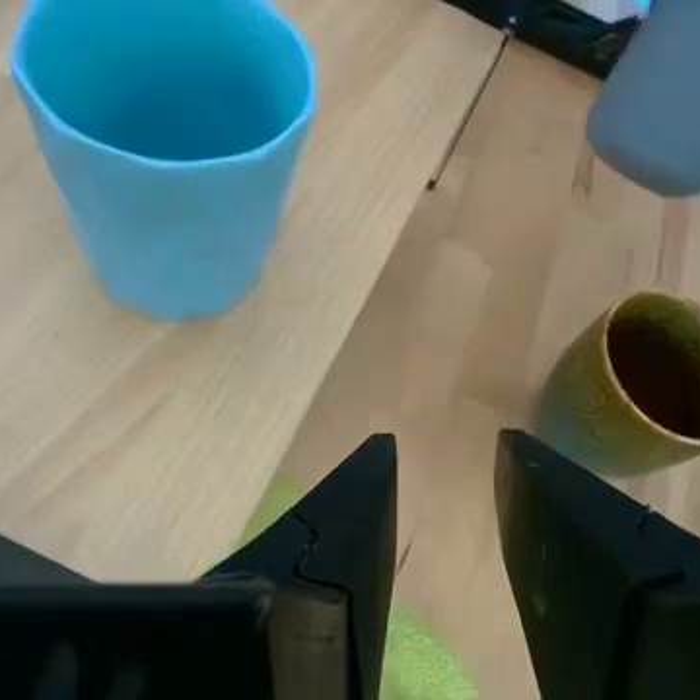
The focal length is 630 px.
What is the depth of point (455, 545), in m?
0.393
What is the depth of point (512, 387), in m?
0.458
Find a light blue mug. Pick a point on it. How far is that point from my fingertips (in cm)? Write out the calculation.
Where the fingertips would meet: pixel (433, 466), depth ≈ 11.0 cm
Light blue mug: pixel (168, 84), depth ≈ 23.4 cm
Forward = object depth - fingertip depth = 23.4 - 11.0 = 12.4 cm
Right of the fingertips ≈ -8.8 cm
Down from the fingertips ≈ -12.1 cm
Total distance = sqrt(forward^2 + right^2 + down^2) = sqrt(12.4^2 + (-8.8)^2 + (-12.1)^2) = 19.4 cm
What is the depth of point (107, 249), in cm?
21.1
